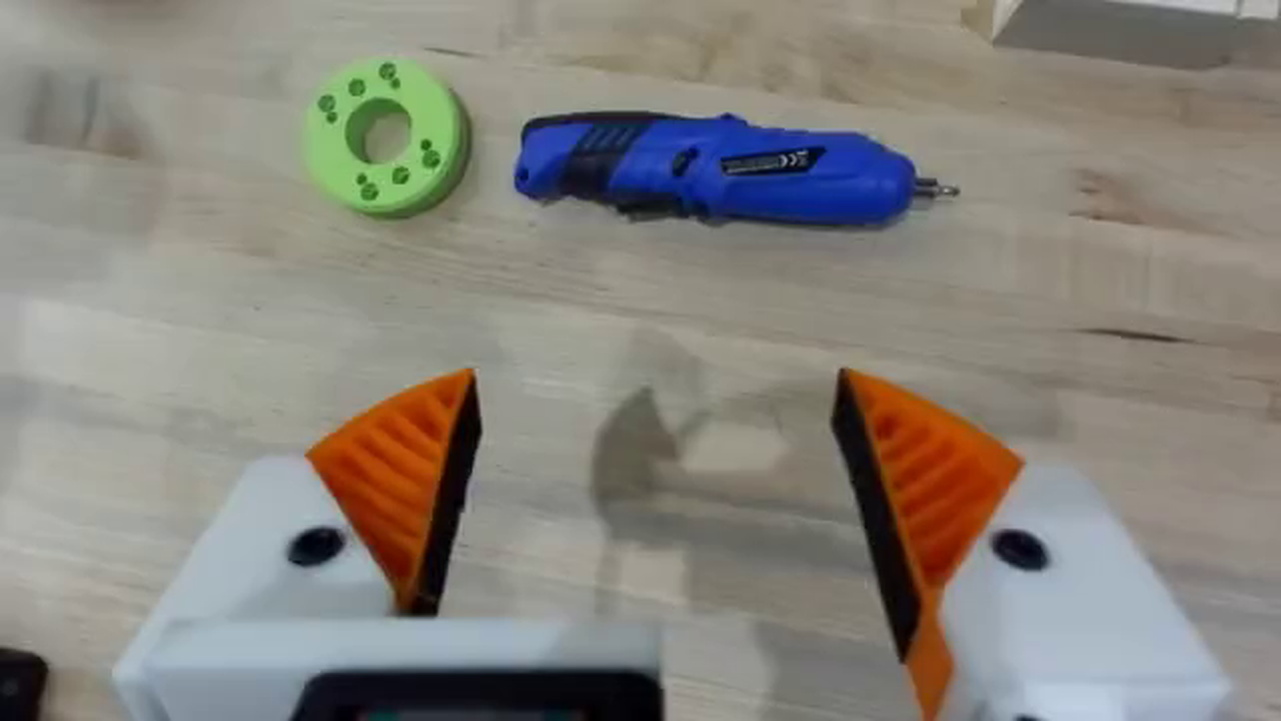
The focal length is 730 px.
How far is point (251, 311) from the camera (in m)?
0.421
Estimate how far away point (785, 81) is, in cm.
40.6
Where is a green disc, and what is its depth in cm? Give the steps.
Location: (381, 89)
Edges: (305, 137), (467, 137)
Apparent size = 467 - 305 = 162 px
Physical size ~ 9.1 cm
Distance = focal length * physical size / apparent size = 730 * 9.1 / 162 = 41.0 cm
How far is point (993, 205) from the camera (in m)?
0.390
